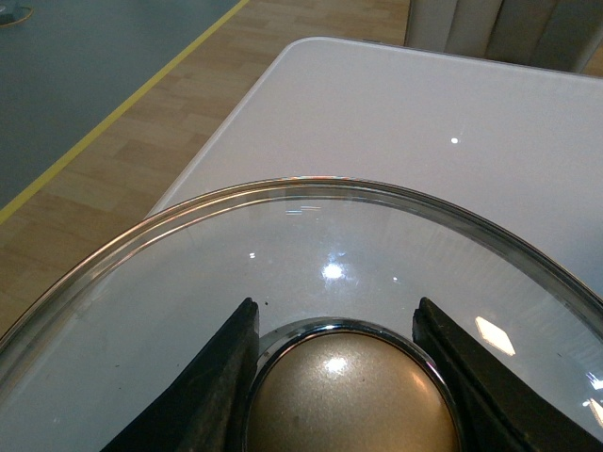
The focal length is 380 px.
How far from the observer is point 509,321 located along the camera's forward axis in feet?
0.531

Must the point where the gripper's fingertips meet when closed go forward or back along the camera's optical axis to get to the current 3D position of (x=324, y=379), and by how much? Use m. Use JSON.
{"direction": "back", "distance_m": 0.026}

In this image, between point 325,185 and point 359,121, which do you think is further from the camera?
point 359,121

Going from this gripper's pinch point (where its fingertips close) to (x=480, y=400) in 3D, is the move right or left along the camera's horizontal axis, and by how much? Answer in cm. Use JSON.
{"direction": "right", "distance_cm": 2.4}

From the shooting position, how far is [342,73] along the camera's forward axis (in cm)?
45.9

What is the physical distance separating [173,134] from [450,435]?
5.736 ft

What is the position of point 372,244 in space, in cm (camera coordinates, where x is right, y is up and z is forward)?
(3.5, -0.6, 18.5)

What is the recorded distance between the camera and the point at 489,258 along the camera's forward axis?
0.167 metres

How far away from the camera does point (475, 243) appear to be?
17.0cm

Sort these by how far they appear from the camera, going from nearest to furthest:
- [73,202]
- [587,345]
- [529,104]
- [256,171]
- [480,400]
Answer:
[480,400] < [587,345] < [256,171] < [529,104] < [73,202]

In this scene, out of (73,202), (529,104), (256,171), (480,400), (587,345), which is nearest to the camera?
(480,400)

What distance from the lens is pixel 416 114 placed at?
0.409 metres

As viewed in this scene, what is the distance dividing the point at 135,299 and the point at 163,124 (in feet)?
5.587

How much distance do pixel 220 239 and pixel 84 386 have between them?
83 mm

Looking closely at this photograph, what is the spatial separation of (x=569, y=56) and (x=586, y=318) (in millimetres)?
1065

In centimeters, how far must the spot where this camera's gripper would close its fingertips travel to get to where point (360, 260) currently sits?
8.9

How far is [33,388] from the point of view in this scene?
135 mm

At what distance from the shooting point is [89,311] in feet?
0.503

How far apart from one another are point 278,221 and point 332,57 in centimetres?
37.0

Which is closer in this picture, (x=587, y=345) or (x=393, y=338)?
(x=393, y=338)

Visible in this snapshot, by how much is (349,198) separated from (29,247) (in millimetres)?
1471

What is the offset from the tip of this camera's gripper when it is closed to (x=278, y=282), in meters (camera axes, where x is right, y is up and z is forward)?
(-0.020, -0.005, 0.092)

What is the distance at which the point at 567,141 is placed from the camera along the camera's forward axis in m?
0.376

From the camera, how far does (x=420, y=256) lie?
0.179 meters

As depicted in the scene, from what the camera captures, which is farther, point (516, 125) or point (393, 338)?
point (516, 125)

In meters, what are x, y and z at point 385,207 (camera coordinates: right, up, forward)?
(0.041, 0.012, 0.182)

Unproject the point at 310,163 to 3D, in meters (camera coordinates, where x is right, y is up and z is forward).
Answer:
(0.009, 0.066, 0.362)
